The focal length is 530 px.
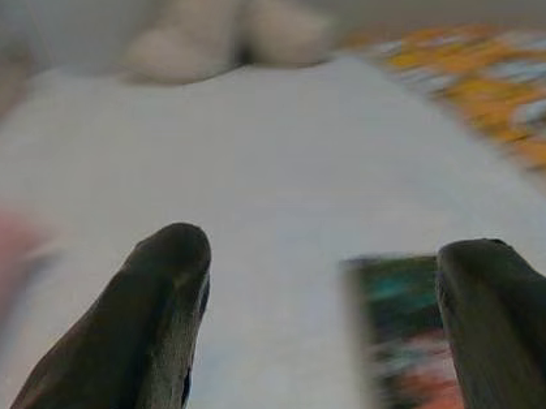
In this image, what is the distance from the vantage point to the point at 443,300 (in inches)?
4.11

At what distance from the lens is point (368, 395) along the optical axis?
14.40 inches

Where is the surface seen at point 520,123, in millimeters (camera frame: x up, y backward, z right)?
(123, -805, 375)

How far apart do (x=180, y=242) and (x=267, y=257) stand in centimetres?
44.0

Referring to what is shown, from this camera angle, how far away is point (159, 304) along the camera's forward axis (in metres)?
0.07

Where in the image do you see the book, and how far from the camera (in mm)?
[418,352], 395 mm

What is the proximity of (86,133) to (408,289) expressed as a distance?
25.64 inches

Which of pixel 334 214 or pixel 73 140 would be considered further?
pixel 73 140

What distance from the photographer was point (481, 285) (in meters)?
0.08

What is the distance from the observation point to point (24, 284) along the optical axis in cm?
51.5

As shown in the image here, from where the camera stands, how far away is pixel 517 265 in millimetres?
88

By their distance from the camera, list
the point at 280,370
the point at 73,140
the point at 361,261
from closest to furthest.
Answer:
1. the point at 280,370
2. the point at 361,261
3. the point at 73,140

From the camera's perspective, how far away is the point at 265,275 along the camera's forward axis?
50.6cm

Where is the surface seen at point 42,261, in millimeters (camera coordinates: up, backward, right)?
(-59, -552, -238)

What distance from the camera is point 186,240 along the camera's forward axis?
98 mm

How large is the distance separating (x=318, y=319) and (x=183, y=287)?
0.38m

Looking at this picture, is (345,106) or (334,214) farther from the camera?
(345,106)
